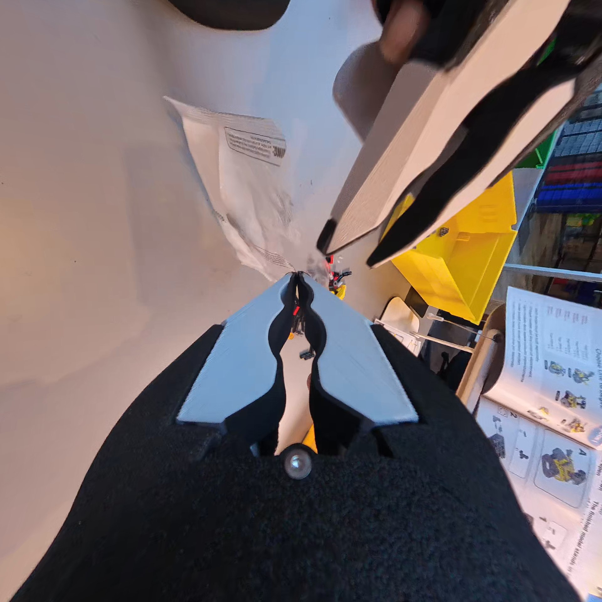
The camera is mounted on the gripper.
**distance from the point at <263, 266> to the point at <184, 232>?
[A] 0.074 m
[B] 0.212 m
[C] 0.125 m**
[A] 0.074 m

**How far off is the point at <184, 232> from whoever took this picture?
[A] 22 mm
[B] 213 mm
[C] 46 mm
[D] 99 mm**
[B] 213 mm

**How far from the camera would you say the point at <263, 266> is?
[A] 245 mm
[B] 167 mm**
[A] 245 mm

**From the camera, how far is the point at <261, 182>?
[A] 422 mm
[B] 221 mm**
[B] 221 mm

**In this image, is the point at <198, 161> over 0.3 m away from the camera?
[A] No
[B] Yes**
[A] No

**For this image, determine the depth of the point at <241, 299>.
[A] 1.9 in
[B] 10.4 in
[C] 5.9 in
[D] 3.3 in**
[B] 10.4 in

